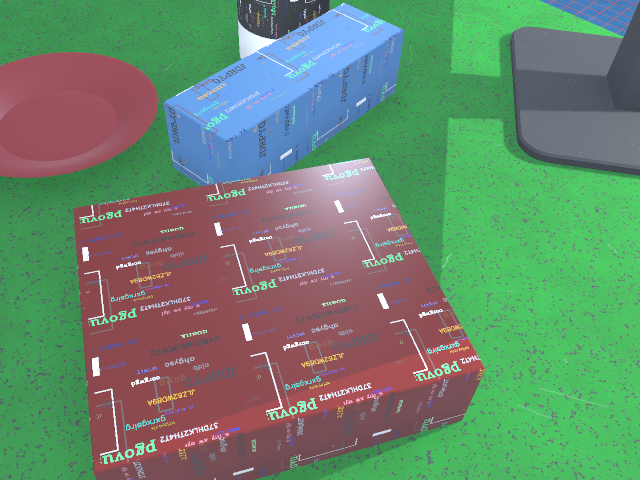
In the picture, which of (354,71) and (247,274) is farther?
(354,71)

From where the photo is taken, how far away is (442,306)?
0.365m

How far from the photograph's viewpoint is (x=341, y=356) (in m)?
0.339

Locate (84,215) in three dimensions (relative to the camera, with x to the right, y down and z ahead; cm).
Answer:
(-14.8, -1.5, 39.9)

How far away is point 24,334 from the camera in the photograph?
40.9 cm

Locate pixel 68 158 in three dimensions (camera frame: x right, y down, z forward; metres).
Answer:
(-0.205, -0.066, 0.518)

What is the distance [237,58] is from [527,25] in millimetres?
327

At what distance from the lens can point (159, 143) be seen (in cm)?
54.2

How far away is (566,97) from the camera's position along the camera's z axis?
60.1 centimetres

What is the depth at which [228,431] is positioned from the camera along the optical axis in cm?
30.8

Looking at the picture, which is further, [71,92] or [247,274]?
[71,92]

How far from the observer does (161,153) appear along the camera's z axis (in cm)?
53.4

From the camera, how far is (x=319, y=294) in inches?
14.42

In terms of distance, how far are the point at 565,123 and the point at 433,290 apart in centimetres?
28.7

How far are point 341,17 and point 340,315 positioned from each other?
32.2 centimetres

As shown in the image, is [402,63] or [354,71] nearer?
[354,71]

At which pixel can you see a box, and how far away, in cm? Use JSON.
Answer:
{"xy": [284, 98], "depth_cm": 48.3}

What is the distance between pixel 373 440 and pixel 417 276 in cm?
9.8
